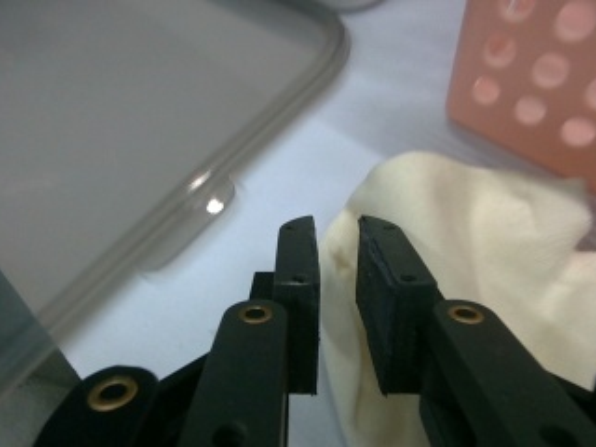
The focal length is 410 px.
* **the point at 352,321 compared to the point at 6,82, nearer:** The point at 352,321
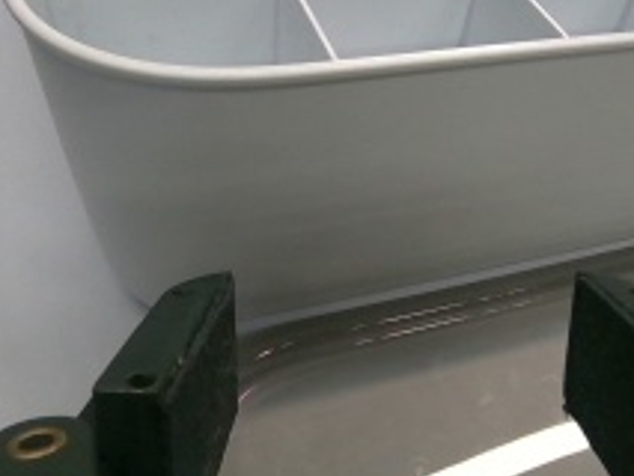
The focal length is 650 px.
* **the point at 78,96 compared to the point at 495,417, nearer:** The point at 78,96
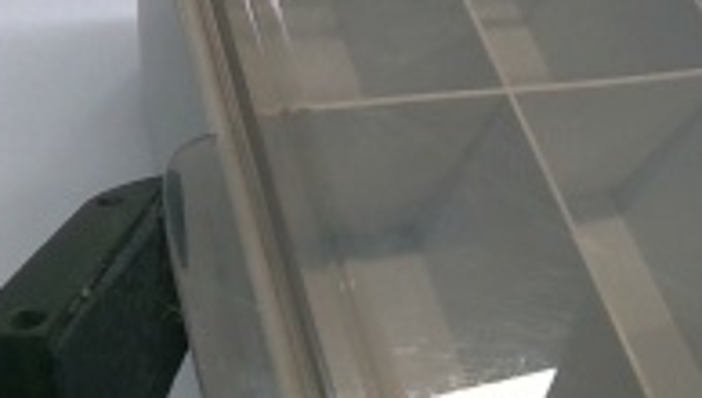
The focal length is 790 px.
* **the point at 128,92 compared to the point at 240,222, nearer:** The point at 240,222
